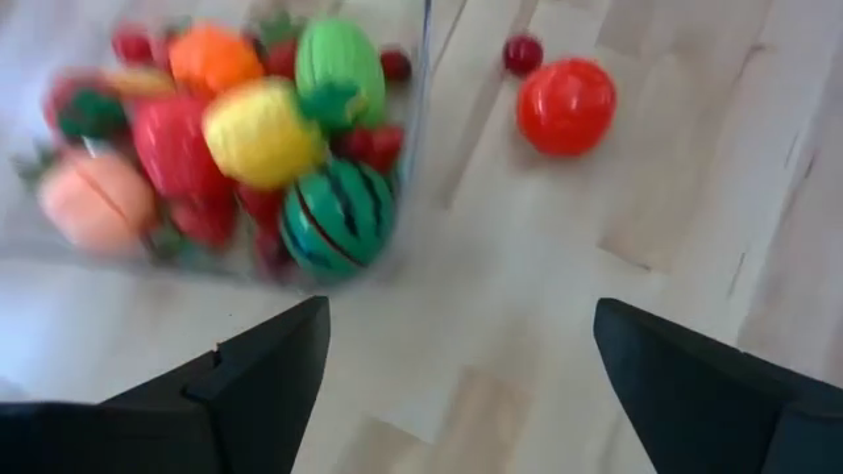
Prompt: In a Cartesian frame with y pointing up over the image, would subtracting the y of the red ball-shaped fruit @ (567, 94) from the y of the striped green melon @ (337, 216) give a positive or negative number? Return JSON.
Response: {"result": "negative"}

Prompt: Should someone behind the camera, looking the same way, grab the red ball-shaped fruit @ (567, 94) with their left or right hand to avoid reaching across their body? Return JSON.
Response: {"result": "right"}

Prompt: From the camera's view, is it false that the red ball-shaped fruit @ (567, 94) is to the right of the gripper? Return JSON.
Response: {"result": "no"}

